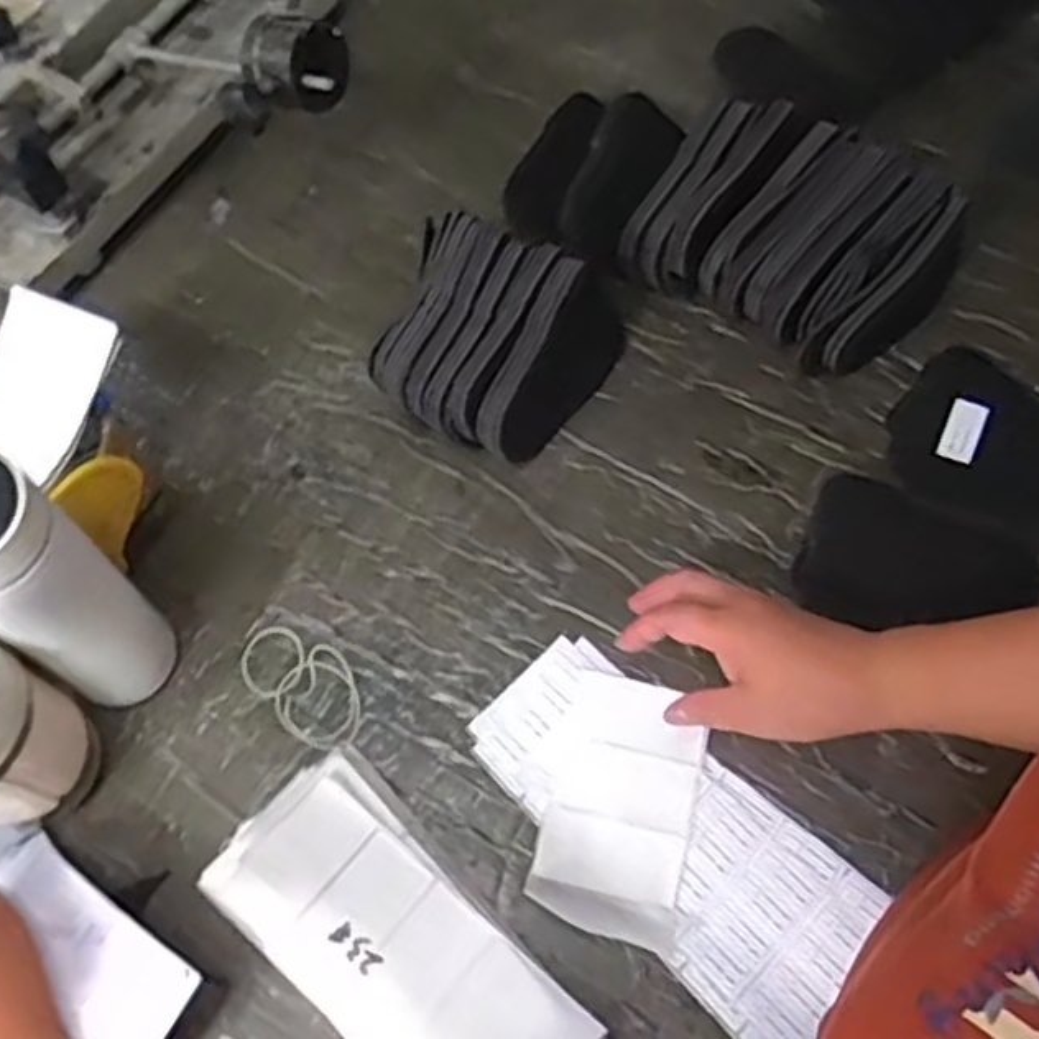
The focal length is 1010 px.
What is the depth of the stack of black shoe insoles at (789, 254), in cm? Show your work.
Opposite edges: (670, 163), (934, 306)
Physical size ≈ 21.0 cm
Apparent size = √((934 − 670)² + (306 − 163)²) = 300 px
Distance from the camera = focal length × physical size / apparent size = 1010 × 21.0 / 300 = 70.7 cm
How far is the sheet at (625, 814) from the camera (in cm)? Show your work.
Opposite edges: (633, 679), (593, 934)
Physical size ≈ 14.9 cm
Apparent size = √((633 − 593)² + (934 − 679)²) = 258 px
Distance from the camera = focal length × physical size / apparent size = 1010 × 14.9 / 258 = 58.3 cm
